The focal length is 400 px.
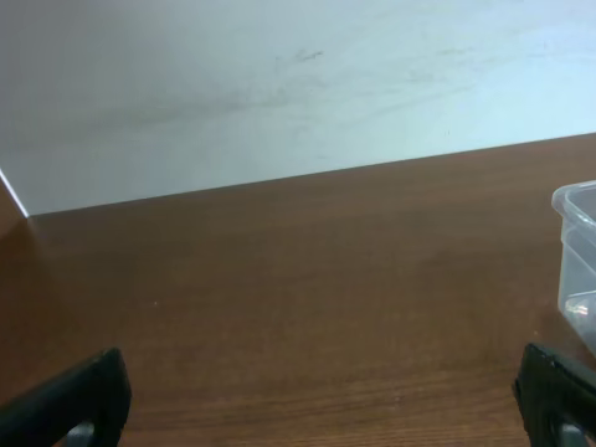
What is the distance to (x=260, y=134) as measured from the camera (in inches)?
23.71

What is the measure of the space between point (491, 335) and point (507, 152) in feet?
1.187

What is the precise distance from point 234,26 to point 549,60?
0.423 metres

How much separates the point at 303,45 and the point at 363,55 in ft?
0.264

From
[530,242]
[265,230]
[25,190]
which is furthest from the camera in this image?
[25,190]

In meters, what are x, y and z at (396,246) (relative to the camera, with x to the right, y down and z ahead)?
(0.104, 0.024, 0.420)

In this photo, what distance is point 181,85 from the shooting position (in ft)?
1.887

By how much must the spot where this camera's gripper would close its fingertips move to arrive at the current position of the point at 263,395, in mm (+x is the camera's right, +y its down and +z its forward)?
(-31, 92, 201)

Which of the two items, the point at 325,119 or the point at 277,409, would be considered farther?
the point at 325,119

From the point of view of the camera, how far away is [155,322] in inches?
15.51

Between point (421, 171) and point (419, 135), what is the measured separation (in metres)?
0.061

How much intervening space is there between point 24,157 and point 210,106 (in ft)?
1.027

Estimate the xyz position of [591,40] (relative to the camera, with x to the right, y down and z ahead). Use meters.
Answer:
(0.386, -0.242, 0.499)

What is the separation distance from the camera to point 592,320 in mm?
259

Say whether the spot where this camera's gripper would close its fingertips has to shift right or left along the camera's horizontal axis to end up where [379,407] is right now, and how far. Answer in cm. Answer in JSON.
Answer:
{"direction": "right", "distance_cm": 4.9}

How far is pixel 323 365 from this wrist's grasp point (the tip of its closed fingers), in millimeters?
225

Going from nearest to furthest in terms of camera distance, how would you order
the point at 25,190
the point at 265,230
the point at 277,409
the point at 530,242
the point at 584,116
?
the point at 277,409 → the point at 530,242 → the point at 265,230 → the point at 584,116 → the point at 25,190

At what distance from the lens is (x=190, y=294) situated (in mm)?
422

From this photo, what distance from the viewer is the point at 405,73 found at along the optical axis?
1.776ft

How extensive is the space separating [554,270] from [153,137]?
1.804 feet

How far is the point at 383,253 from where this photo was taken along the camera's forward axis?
1.359ft

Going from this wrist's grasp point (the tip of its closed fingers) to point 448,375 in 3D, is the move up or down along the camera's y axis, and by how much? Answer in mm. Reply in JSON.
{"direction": "down", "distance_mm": 73}

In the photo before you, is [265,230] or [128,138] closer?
[265,230]

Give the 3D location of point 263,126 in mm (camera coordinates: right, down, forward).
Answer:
(-49, -142, 595)

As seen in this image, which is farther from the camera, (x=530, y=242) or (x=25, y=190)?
(x=25, y=190)

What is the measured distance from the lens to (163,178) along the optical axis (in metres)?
0.651

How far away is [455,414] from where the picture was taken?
25.1cm
